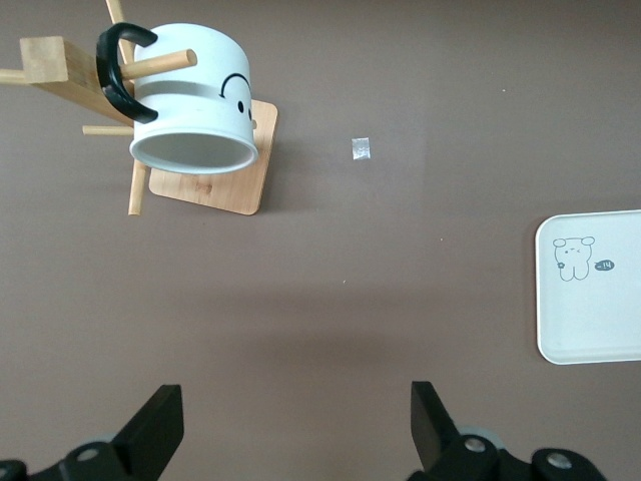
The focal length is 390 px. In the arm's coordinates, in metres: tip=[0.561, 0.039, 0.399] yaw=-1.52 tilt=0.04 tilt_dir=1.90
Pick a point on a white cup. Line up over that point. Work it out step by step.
White cup: pixel (190, 112)
Spot straight below the gripper: (326, 260)
Offset right in the image ≈ -0.083 m
Offset up in the image ≈ 0.143 m
Image right, in the arm's axes = (cos(yaw), sin(yaw)) = (cos(-1.52), sin(-1.52)) = (0.051, -0.999)
Image up, in the arm's axes = (-sin(yaw), cos(yaw)) = (0.999, 0.051)
Move = offset right × image right + offset up × image up = -0.083 × (0.051, -0.999) + 0.143 × (0.999, 0.051) = (0.139, 0.090) m
Goal = tip + move = (0.561, 0.039) + (0.139, 0.090) = (0.700, 0.129) m
Length of the move = √(0.139² + 0.090²) = 0.166 m
Lined up before moving (within 0.02 m)? 0.166 ≥ 0.02, so no
